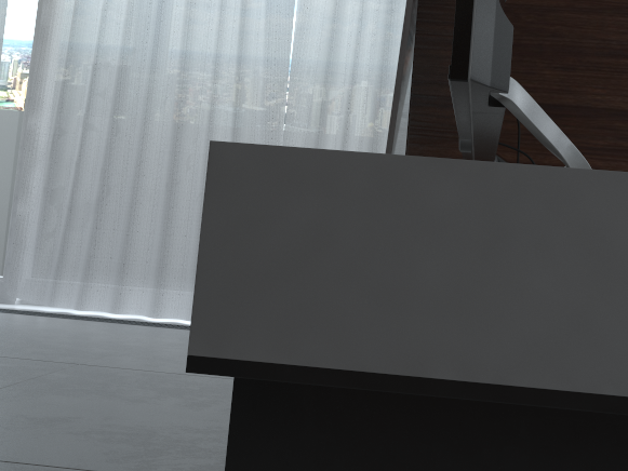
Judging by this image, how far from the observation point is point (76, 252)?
4187 mm

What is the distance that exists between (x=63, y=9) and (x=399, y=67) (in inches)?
95.5

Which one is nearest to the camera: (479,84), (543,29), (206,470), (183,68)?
(479,84)

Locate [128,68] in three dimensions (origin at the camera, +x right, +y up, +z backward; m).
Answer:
(-0.79, 0.71, -4.11)

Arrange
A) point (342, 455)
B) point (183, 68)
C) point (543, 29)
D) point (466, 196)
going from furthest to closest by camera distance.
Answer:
point (183, 68) > point (543, 29) > point (342, 455) > point (466, 196)

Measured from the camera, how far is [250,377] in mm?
845

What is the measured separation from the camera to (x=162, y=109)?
4138 millimetres

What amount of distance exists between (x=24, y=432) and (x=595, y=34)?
4.90ft

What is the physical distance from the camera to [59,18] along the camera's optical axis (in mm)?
4205

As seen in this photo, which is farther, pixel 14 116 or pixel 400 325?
pixel 14 116

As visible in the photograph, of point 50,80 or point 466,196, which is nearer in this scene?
point 466,196

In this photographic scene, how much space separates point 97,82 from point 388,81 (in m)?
1.25

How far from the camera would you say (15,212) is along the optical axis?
434 cm

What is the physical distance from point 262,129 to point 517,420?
3.15 metres

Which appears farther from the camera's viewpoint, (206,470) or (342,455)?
(206,470)

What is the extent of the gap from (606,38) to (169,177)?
2.30 meters

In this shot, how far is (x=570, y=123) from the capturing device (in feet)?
7.15

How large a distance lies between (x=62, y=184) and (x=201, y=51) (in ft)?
2.68

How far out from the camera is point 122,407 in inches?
88.4

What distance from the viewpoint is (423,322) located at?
0.82 meters

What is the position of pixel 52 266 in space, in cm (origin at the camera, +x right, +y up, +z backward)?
(-110, -12, -420)

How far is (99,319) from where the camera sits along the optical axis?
400 centimetres

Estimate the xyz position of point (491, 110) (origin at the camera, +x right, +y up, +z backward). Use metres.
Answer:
(0.21, 0.15, -1.12)
